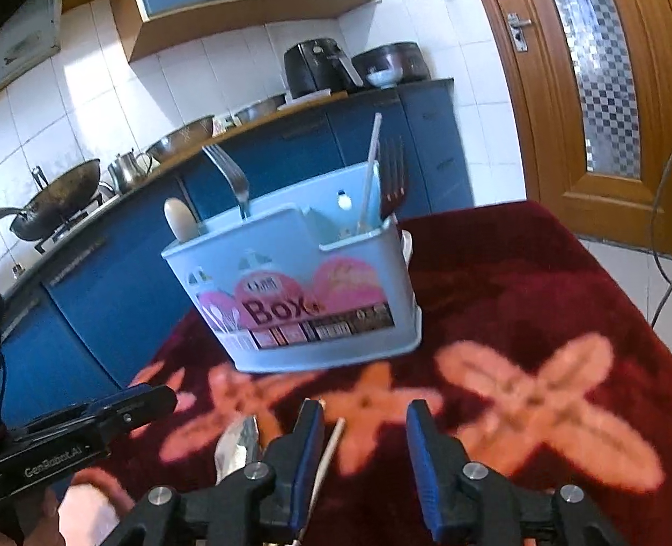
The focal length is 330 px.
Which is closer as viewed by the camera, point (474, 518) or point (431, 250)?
point (474, 518)

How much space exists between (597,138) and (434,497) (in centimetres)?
148.4

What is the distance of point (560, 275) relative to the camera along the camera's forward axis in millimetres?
264

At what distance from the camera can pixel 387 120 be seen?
107.5 cm

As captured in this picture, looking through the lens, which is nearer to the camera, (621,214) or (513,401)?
(513,401)

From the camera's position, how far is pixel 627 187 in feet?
3.050

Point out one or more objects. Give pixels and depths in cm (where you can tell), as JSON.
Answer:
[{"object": "wok", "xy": [54, 192]}, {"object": "pale spoon", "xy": [178, 217], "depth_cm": 28.6}, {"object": "pale chopstick", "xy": [321, 469]}, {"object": "wooden door", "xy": [603, 88]}, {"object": "steel utensil", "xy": [235, 449], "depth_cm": 20.6}, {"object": "fork", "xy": [228, 174], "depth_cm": 26.7}]

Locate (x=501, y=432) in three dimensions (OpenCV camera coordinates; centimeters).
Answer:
(9.6, 9.0, 15.7)

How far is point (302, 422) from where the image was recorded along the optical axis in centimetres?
9.8

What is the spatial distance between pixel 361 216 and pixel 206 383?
0.225 metres

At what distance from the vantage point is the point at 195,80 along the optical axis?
3.512 feet

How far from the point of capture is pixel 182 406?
0.286 metres

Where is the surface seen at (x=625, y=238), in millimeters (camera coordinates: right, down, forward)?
(1245, -217, 1029)

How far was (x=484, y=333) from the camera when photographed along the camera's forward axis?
241 mm

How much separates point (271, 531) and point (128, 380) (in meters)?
0.754

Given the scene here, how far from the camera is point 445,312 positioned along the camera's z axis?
0.918 feet

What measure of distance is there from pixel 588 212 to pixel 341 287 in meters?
1.438

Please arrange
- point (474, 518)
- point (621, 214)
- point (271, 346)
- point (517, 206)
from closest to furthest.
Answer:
point (474, 518) → point (271, 346) → point (517, 206) → point (621, 214)
